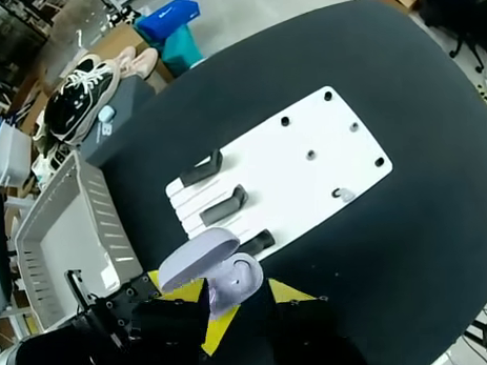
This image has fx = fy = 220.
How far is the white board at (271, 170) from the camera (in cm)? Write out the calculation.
Real span ≈ 15.9 cm
Edge pixels: (246, 132), (309, 229)
Span in the image = √((309 − 246)² + (229 − 132)²) = 116 px
Depth = focal length × real span / span in the image = 220 × 15.9 / 116 = 30.2 cm
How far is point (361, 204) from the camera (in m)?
0.266
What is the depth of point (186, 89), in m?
0.353
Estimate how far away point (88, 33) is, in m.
1.758
